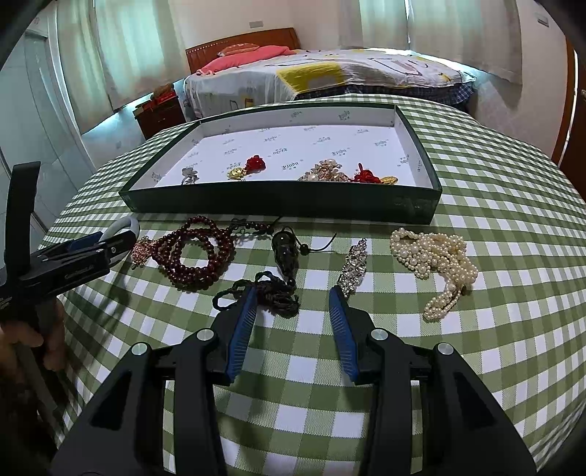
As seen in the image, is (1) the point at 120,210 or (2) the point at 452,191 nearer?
(2) the point at 452,191

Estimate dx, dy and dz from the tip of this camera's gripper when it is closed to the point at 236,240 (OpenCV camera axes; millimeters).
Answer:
(-45, -33, 45)

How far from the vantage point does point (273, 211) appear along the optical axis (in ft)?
0.597

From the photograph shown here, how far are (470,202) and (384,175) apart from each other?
0.298 feet

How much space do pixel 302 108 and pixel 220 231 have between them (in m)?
0.235

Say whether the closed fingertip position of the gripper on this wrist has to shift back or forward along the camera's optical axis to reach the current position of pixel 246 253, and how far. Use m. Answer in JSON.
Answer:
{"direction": "forward", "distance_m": 0.035}

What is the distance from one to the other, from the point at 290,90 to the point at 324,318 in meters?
0.574

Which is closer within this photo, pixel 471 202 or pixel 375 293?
pixel 375 293

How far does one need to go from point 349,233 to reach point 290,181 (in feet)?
0.185

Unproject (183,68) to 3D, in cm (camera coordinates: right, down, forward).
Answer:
(-112.1, -171.3, 162.2)

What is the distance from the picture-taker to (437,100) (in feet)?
2.709

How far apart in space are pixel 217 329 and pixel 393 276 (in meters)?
0.108

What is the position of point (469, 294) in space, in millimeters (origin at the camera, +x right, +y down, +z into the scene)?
(115, 38, 111)

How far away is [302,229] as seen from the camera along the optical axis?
172 millimetres

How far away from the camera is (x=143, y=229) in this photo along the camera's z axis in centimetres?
20.9

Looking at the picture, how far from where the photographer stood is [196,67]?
171.5 centimetres

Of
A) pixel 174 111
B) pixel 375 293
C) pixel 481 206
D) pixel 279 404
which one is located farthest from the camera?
pixel 174 111

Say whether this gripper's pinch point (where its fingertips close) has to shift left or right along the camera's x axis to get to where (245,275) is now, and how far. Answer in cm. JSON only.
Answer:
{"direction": "left", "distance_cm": 3.3}

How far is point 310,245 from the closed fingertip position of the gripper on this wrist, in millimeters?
44

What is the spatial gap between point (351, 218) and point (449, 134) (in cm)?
26.3

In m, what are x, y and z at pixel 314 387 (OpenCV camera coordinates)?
(0.011, 0.077, 0.096)

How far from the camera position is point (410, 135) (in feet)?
0.663

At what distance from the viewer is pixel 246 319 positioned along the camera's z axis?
3.71 inches

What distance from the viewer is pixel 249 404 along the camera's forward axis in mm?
93

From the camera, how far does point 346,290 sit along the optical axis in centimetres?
12.8

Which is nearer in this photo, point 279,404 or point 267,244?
point 279,404

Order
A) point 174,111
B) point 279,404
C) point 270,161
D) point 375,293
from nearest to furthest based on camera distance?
point 279,404
point 375,293
point 270,161
point 174,111
